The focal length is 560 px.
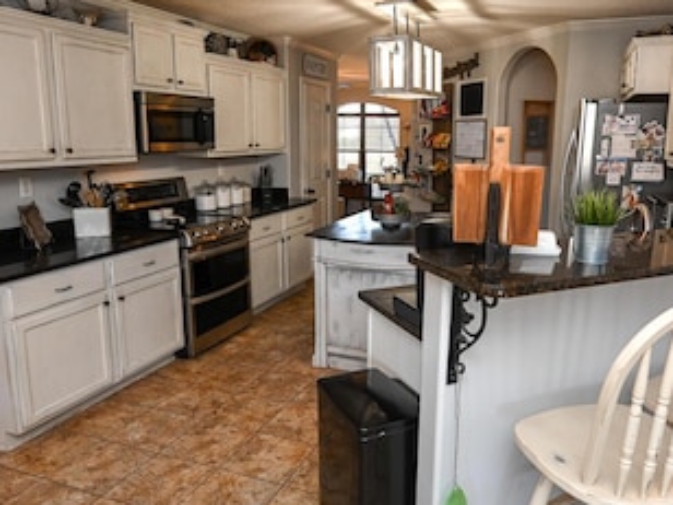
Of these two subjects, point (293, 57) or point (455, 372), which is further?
point (293, 57)

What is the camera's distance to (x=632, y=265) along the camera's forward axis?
4.73 ft

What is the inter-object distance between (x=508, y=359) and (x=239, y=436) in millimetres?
1710

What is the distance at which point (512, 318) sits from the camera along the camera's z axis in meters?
1.59

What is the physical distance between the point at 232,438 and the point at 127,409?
0.71 metres

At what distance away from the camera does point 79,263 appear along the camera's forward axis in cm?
296

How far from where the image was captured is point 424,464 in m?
1.64

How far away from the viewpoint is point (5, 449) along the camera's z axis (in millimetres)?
2818

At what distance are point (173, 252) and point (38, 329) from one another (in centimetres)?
101

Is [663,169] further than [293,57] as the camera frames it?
No

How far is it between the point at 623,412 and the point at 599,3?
331cm

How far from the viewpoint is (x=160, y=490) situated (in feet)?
8.13

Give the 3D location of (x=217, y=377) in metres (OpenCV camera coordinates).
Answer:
(-0.73, 0.78, 3.57)

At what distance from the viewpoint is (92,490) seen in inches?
98.2

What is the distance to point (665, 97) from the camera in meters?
3.70

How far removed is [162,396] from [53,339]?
734 mm

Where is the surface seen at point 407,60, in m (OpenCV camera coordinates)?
(0.38, -1.01, 2.88)

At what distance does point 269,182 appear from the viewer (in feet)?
17.9

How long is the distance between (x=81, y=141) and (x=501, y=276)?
2.80 metres

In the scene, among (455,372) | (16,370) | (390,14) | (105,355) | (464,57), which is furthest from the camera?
(464,57)

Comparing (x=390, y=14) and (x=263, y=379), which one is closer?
(x=263, y=379)

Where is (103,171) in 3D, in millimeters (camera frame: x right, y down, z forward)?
(-1554, -552, 3849)

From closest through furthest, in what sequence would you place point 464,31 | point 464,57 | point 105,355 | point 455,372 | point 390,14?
point 455,372
point 105,355
point 390,14
point 464,31
point 464,57
